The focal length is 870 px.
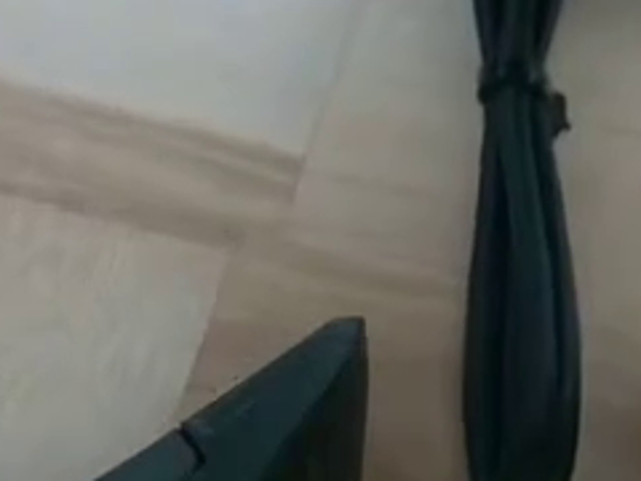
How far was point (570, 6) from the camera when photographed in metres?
0.130

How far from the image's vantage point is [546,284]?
0.354 ft

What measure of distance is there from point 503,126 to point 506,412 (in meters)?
0.039

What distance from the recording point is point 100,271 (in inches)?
4.96

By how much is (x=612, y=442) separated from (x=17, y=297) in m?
0.082

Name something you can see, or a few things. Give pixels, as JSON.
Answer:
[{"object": "folded black cable", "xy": [524, 169]}]

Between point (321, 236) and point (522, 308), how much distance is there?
0.031 metres

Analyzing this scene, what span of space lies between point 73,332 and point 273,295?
0.027 metres

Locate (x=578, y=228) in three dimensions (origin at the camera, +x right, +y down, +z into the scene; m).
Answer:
(0.036, -0.002, 0.118)

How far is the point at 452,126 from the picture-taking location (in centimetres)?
12.7

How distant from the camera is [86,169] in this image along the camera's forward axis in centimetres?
13.1

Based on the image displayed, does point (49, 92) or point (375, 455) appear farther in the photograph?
point (49, 92)

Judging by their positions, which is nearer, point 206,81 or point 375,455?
point 375,455

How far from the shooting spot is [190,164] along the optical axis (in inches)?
5.10

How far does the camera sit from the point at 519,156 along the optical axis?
0.114 m

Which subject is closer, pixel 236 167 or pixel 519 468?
pixel 519 468

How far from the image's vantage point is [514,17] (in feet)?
0.396

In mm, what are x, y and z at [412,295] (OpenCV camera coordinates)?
(13, 7, 120)
